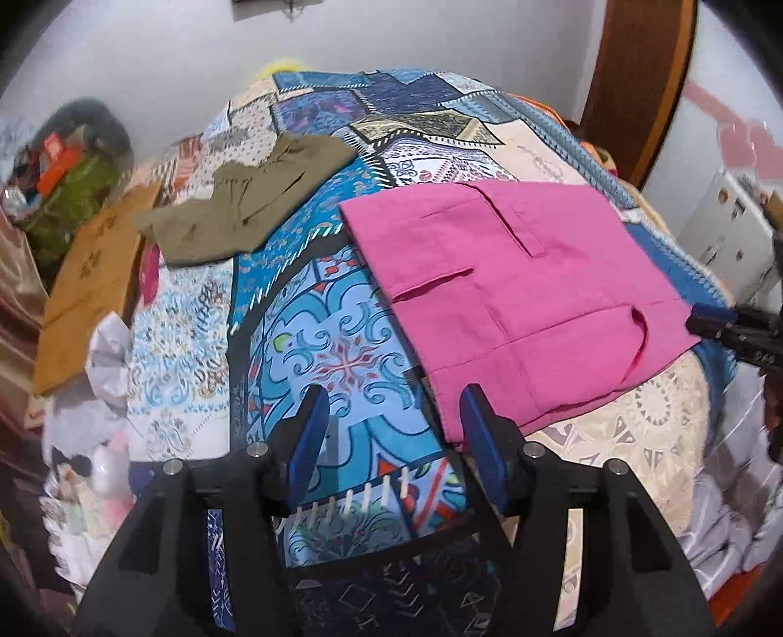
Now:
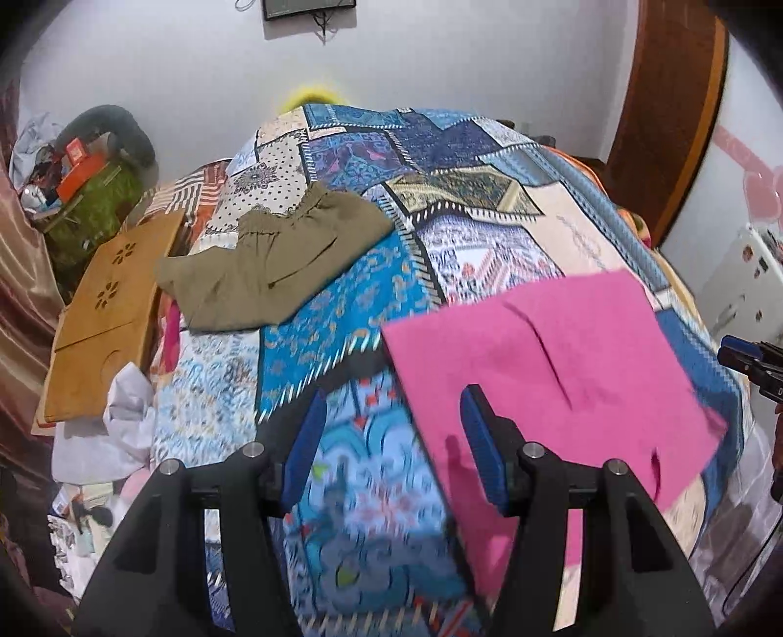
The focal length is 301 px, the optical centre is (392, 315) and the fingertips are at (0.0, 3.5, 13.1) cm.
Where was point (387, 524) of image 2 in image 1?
[346, 377]
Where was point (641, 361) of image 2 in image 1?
[609, 247]
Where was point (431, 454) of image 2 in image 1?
[391, 304]
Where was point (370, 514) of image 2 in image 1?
[329, 370]
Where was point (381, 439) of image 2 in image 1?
[340, 298]
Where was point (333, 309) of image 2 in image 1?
[299, 220]
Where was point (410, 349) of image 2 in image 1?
[367, 217]
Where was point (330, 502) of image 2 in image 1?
[289, 368]
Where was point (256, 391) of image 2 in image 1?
[229, 309]
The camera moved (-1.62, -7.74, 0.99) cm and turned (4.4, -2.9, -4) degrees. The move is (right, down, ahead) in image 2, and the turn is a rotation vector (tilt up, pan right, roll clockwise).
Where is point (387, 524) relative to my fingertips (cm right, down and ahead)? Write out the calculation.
In image 1: (346, 377)
Lens distortion: too large to triangulate
Depth ≈ 14.4 cm
Right of the camera ≈ -0.3 cm
Down from the camera ≈ 12.1 cm
Offset = (right, down, depth) − fingertips = (-0.3, 12.1, 14.4) − (0.0, 3.5, 13.1) = (-0.3, 8.6, 1.3) cm
Would the fingertips close on that exact spot? no
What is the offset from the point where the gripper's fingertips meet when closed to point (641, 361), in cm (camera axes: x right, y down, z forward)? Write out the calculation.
In image 1: (609, 247)
Lens distortion: too large to triangulate
Depth ≈ 21.1 cm
Right of the camera ≈ 23.8 cm
Down from the camera ≈ 4.3 cm
Offset = (right, down, depth) − fingertips = (23.8, 4.3, 21.1) − (0.0, 3.5, 13.1) = (23.8, 0.8, 8.0) cm
Would the fingertips close on that exact spot? no
